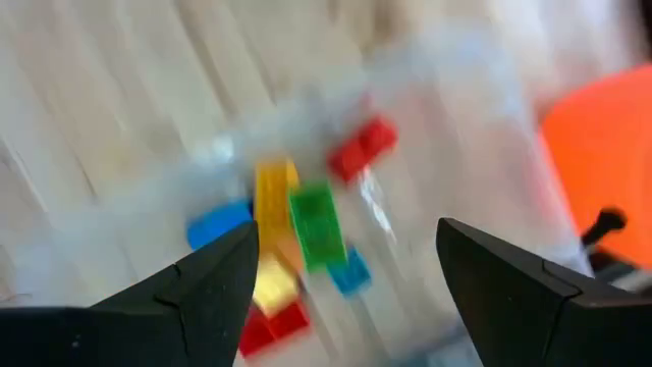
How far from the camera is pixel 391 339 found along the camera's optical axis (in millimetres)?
331

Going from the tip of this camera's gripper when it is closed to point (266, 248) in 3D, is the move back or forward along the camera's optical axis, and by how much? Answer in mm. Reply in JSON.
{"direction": "forward", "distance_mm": 152}

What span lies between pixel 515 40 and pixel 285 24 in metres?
0.21

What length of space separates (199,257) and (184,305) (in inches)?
0.74

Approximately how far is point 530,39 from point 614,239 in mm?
194

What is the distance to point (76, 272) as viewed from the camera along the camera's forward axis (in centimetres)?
29.3

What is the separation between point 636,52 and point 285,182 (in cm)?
36.5

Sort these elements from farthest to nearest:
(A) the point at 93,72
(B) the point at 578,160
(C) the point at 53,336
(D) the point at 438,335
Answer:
(D) the point at 438,335, (A) the point at 93,72, (B) the point at 578,160, (C) the point at 53,336

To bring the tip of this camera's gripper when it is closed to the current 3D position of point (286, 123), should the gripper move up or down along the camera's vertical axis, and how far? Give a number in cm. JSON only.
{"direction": "up", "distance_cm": 7.0}

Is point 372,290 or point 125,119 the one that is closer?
point 125,119

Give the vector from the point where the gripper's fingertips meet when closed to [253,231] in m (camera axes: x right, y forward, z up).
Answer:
(-0.032, -0.011, 0.004)

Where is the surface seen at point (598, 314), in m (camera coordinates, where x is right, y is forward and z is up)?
(0.043, 0.052, -0.021)

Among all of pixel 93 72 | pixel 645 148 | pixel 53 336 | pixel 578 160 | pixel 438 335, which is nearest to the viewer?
pixel 53 336

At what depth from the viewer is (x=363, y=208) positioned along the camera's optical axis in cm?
31.3

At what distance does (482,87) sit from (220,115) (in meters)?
0.24

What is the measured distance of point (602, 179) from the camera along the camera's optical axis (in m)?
0.23

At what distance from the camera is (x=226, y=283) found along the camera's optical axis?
0.254 ft

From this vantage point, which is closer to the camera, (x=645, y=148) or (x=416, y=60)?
(x=645, y=148)

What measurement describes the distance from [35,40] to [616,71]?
528 millimetres

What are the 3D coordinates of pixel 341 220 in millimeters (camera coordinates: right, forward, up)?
(16, 312, -36)

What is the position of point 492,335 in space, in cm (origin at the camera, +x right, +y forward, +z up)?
(4.0, 7.9, -3.7)

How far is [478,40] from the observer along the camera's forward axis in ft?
1.00

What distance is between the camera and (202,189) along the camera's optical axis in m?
0.30

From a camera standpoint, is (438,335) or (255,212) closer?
(255,212)

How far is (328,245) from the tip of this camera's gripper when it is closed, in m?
0.14

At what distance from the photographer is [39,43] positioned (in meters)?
0.27

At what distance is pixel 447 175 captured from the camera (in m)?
0.32
